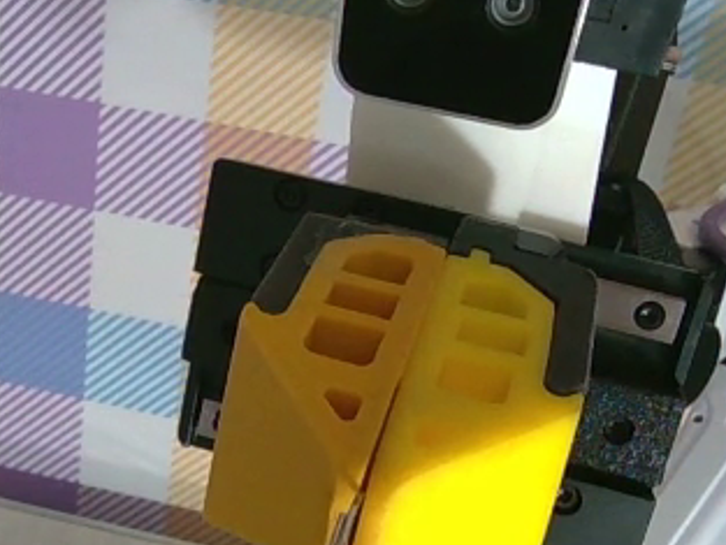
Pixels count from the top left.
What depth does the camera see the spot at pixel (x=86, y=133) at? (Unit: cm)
Approximately 74.9 cm.

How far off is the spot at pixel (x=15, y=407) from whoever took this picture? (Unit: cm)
Somewhere near 82.5 cm.

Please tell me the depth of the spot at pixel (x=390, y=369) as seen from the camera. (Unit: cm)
That's 12.3 cm.

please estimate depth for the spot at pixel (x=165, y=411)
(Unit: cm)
It's about 80.7 cm away.

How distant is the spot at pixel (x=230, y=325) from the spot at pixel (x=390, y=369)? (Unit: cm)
That's roughly 6.9 cm.

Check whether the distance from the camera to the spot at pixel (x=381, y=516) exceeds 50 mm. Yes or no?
Yes

